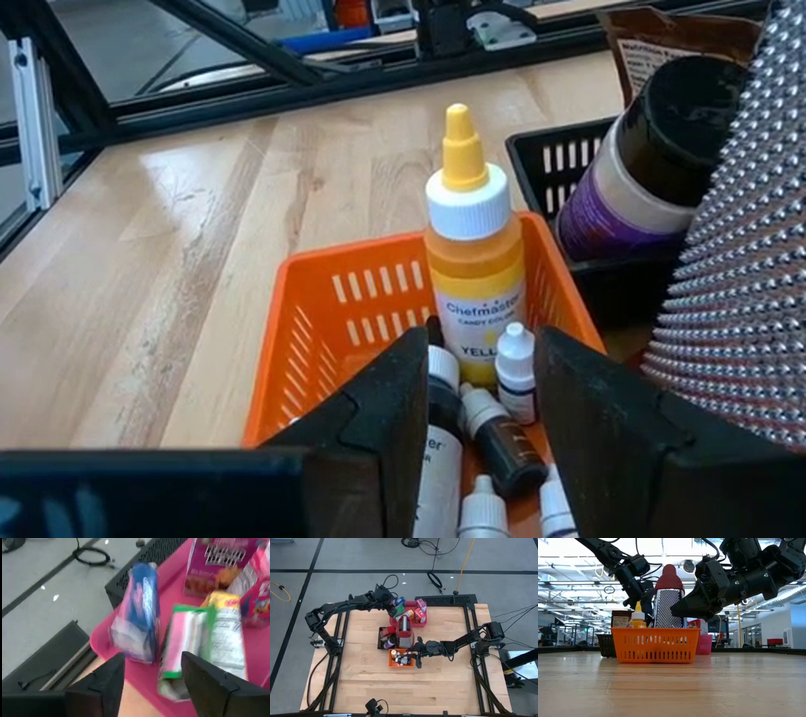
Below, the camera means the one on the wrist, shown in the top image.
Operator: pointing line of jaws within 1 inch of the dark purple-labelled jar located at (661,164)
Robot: no
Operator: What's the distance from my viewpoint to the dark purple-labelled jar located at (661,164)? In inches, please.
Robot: approximately 6.2 inches
